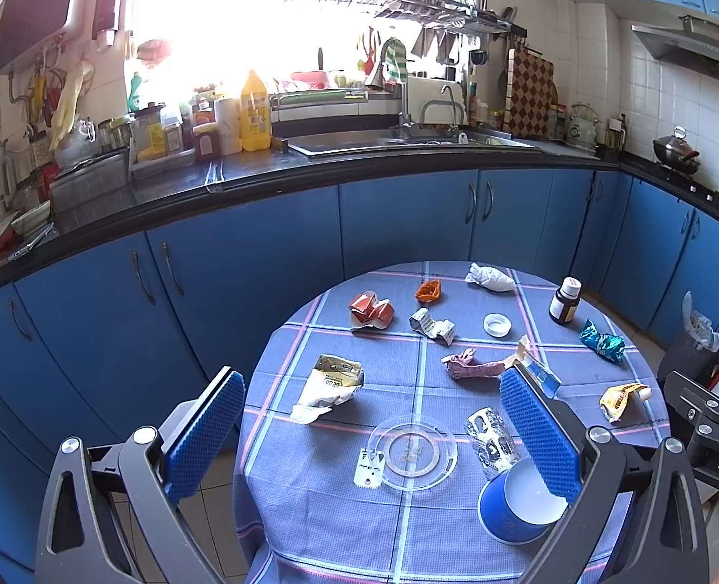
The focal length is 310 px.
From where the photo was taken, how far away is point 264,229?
55.0 centimetres

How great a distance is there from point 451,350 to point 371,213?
349 millimetres

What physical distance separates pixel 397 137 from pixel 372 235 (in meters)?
0.600

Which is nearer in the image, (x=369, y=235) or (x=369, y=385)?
(x=369, y=385)

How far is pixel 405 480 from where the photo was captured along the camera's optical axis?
0.259 m

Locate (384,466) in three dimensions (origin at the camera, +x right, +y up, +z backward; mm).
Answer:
(24, -173, -273)

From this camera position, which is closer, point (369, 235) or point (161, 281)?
point (161, 281)

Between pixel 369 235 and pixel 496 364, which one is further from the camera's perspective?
pixel 369 235

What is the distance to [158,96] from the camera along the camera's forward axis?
681 mm

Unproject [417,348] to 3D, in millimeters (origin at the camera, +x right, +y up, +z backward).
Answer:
(76, -76, -405)

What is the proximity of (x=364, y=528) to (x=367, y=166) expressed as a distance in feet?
1.899

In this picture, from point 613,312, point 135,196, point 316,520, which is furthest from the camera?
point 613,312

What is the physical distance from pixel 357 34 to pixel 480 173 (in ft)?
2.289

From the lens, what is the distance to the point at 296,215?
56.5 cm

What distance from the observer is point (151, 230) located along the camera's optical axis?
1.482 feet

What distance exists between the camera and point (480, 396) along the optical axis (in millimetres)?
335

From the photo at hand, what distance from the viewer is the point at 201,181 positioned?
1.659 feet

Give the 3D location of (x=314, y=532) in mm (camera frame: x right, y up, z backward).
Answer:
(-43, -215, -216)

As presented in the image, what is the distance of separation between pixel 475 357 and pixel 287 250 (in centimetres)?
39.7

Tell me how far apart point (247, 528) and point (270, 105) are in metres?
0.943

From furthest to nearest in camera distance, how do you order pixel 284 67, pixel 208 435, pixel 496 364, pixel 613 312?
pixel 613 312 → pixel 284 67 → pixel 496 364 → pixel 208 435

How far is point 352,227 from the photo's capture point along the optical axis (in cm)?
63.2

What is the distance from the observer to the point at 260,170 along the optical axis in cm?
53.5
